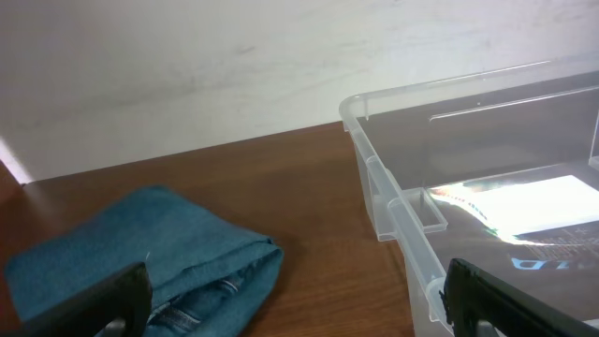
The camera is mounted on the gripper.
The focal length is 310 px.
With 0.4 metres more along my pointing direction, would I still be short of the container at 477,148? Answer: No
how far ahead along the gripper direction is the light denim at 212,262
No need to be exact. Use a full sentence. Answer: The light denim at 212,262 lies ahead of the gripper tips, along the gripper axis, by 0.13 metres.
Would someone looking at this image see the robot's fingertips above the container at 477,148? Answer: No.
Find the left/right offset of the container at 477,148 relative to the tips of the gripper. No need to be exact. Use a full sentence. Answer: Measured left/right from the fingertips, the container at 477,148 sits 0.21 metres right.
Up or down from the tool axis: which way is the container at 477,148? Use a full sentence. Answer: For pointing at the container at 477,148, the required vertical shift in the tool frame is down.
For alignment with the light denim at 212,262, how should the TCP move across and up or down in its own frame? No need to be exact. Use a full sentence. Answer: In gripper coordinates, pointing the fingers straight at the light denim at 212,262 calls for a shift of 0.08 metres left and 0.12 metres down.
